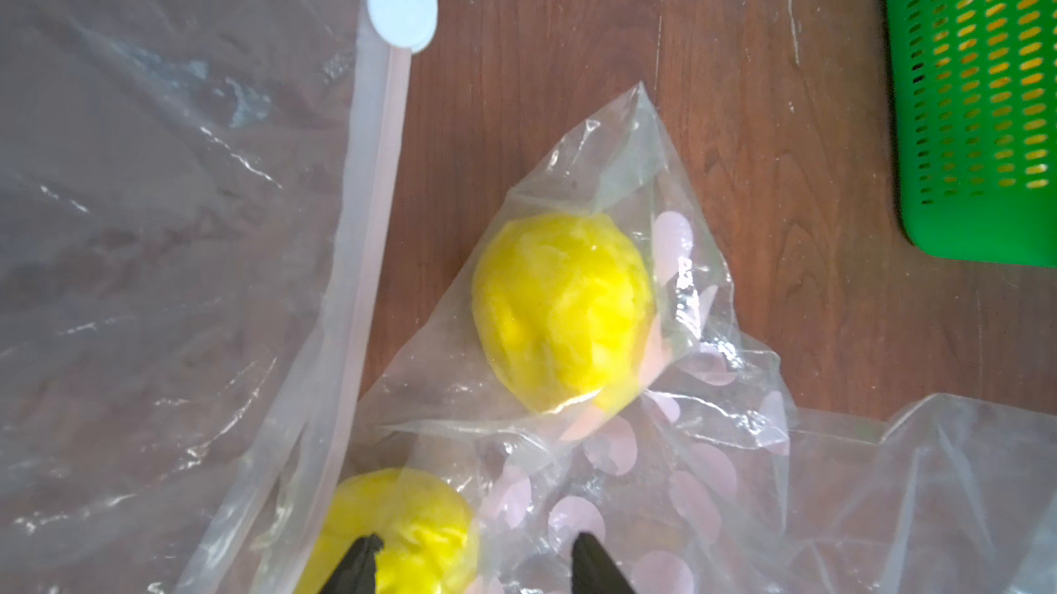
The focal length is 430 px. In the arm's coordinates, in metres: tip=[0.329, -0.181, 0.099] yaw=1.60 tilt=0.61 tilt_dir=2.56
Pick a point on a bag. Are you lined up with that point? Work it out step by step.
Bag: at (140, 83)
Going straight down, the gripper lands at: (418, 463)
Error right in the picture ≈ -0.087 m
Error up in the picture ≈ 0.121 m
Picture right, in the arm's axes = (cos(yaw), sin(yaw)) = (cos(1.60), sin(1.60)) = (-0.029, 1.000)
Picture up, in the arm's axes = (-sin(yaw), cos(yaw)) = (-1.000, -0.029)
Move = error right · picture right + error up · picture up = -0.087 · (-0.029, 1.000) + 0.121 · (-1.000, -0.029) = (-0.118, -0.091) m
Target = tip + move = (0.329, -0.181) + (-0.118, -0.091) = (0.211, -0.272) m
Length of the move = √((-0.118)² + (-0.091)²) = 0.149 m
Lined up (within 0.02 m)? 0.149 ≥ 0.02, so no
